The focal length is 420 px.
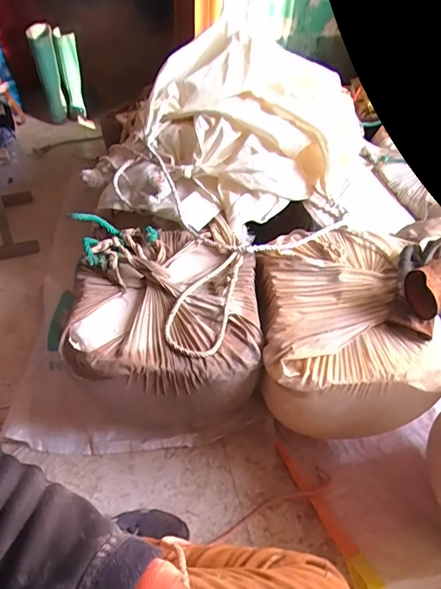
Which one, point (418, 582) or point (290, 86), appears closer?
point (418, 582)

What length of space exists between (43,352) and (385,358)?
0.673 metres

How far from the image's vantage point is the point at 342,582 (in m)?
0.456

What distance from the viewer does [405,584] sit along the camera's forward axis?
657 millimetres

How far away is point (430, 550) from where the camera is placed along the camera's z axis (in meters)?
0.675

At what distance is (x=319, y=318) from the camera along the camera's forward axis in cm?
67.7

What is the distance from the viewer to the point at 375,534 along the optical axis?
71.1 cm

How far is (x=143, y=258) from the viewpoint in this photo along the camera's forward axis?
0.721m

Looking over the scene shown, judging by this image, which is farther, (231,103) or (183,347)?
(231,103)

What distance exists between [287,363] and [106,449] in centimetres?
40.7

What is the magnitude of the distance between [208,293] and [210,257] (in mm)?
88

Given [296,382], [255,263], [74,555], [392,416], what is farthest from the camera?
[255,263]

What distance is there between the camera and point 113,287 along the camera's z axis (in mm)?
696

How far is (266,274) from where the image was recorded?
29.50 inches

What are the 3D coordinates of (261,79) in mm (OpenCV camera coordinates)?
(87, -451, 890)

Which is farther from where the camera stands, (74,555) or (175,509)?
(175,509)

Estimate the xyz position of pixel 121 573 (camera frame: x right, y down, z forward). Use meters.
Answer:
(-0.053, 0.149, 0.227)

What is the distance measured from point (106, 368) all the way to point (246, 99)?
0.621m

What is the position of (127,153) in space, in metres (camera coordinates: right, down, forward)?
(-0.201, -0.303, 0.910)

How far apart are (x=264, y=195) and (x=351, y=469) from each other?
551 mm

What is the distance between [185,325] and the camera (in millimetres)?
650

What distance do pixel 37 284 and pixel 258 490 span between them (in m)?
0.744

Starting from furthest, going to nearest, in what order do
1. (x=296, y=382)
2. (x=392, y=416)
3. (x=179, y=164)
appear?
(x=179, y=164) → (x=392, y=416) → (x=296, y=382)
